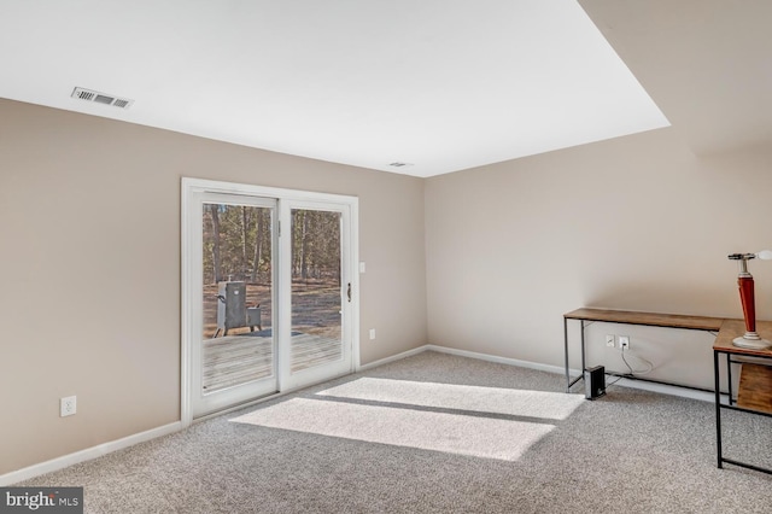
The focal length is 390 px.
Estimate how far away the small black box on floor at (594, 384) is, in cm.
344.9
